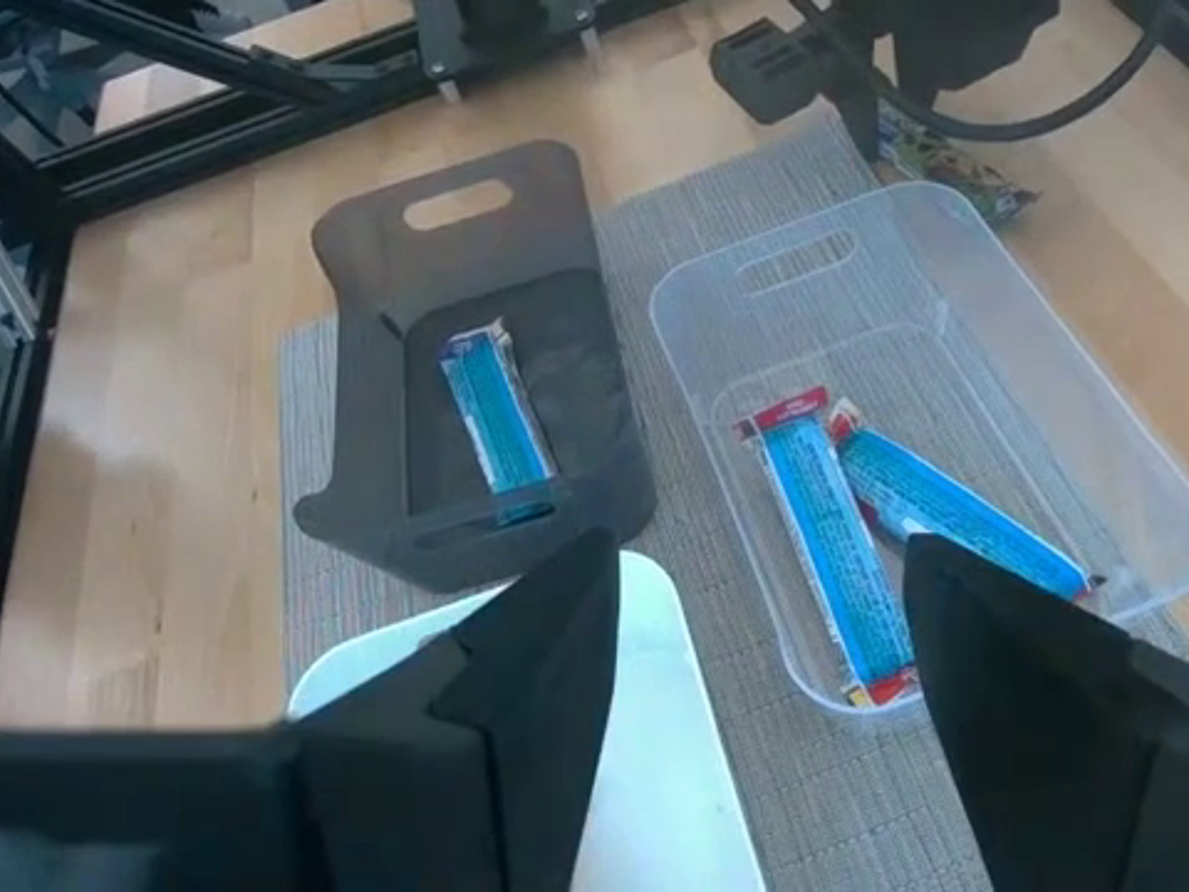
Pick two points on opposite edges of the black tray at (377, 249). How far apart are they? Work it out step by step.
Actual size ≈ 14.3 cm
Edge pixels: (335, 404), (615, 338)
Apparent size = √((615 − 335)² + (404 − 338)²) = 288 px
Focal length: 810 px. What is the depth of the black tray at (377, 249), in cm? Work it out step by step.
Depth = focal length × actual size ÷ apparent size = 810 × 14.3 ÷ 288 = 40.2 cm
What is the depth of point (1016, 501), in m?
0.34
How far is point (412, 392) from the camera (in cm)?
43.6
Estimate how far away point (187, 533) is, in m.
0.42
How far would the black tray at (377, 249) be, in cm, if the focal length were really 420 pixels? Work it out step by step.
Depth = focal length × actual size ÷ apparent size = 420 × 14.3 ÷ 288 = 20.9 cm
